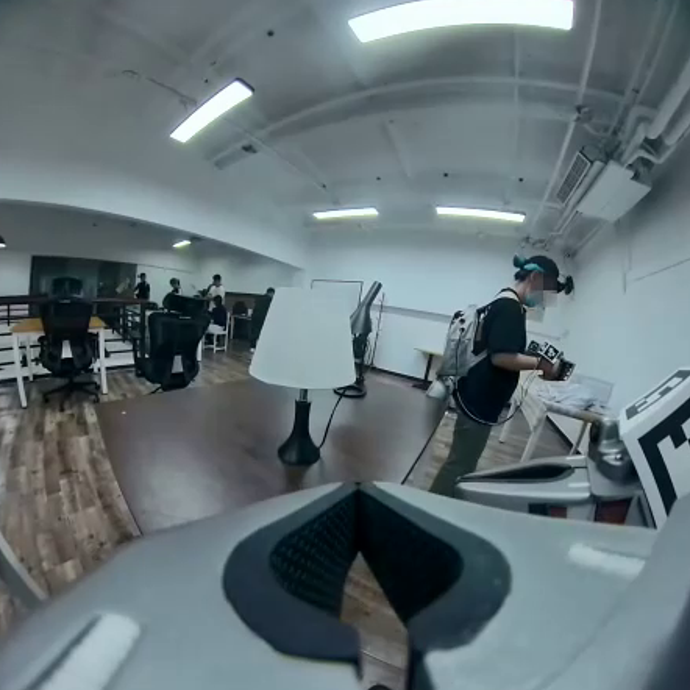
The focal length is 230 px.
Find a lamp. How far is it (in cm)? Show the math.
Pixel: (305, 339)
Opposite edges: (252, 360), (330, 388)
Size in pixels = sqrt((330 - 252)^2 + (388 - 360)^2) = 83 px
True size: about 15.2 cm
Distance = focal length * true size / size in pixels = 230 * 15.2 / 83 = 42.1 cm
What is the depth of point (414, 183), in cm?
284.1
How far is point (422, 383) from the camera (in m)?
4.124
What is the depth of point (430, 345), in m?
4.128
